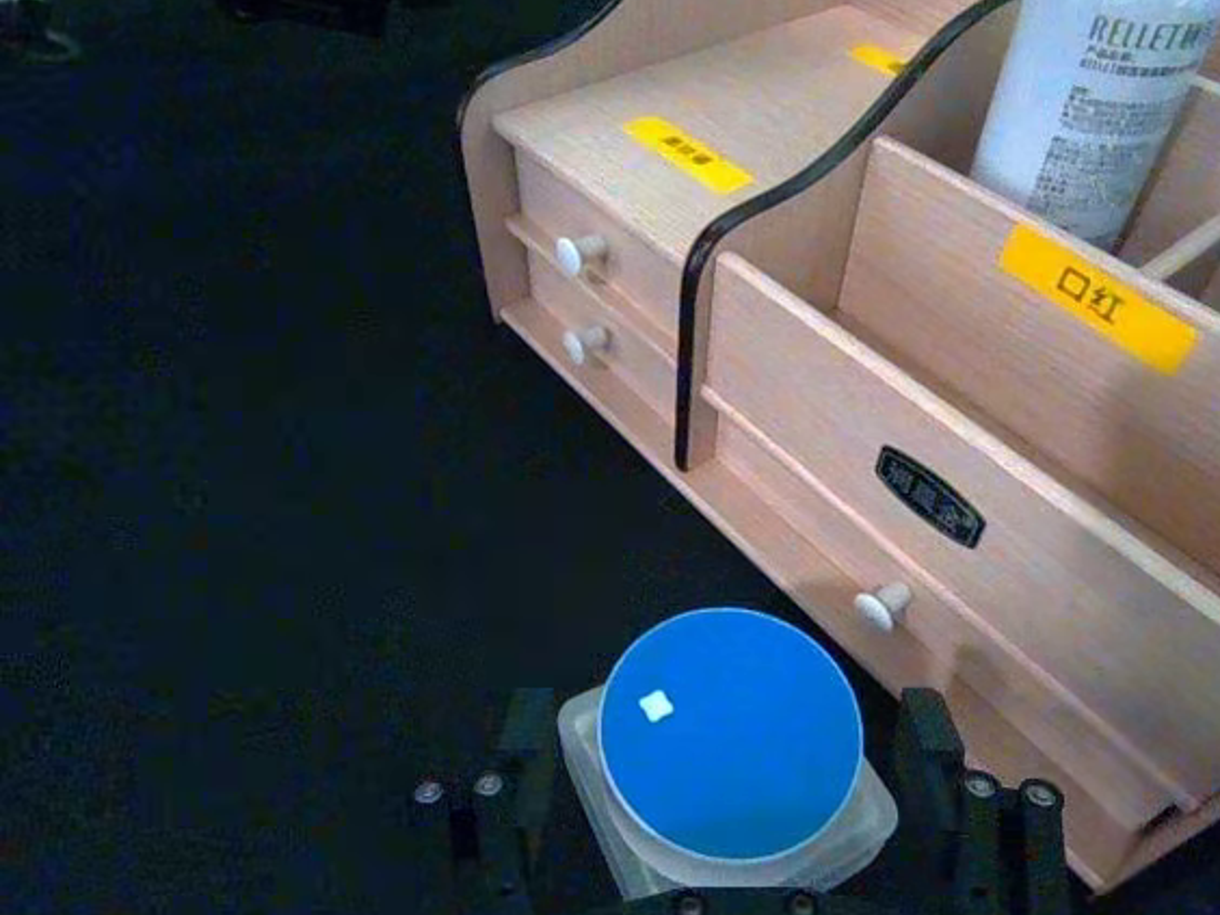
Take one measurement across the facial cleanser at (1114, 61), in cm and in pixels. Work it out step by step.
Real size: about 4.4 cm
Opposite edges: (1016, 18), (1186, 94)
Size in pixels = sqrt((1186 - 1016)^2 + (94 - 18)^2) = 186 px
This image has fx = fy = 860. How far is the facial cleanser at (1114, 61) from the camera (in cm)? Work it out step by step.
Depth = focal length * real size / size in pixels = 860 * 4.4 / 186 = 20.3 cm
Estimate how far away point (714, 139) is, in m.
0.27
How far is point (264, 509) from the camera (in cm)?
27.3
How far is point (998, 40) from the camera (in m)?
0.25
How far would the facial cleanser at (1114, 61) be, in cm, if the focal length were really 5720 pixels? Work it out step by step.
Depth = focal length * real size / size in pixels = 5720 * 4.4 / 186 = 135.3 cm
